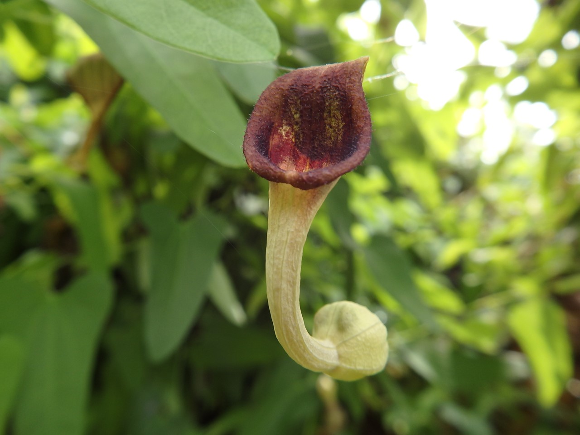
How far off is the green leaf located at (177,275) from whoever took this picture? A rough figure will do.
6 inches.
which one closer to camera, point (123,43) or point (36,314)?
Point (123,43).
Looking at this photo, what's the depth of point (392,141)? A rough figure will do.
9 inches.
Depth to point (337,364), please. A rough figure will do.
3 inches.
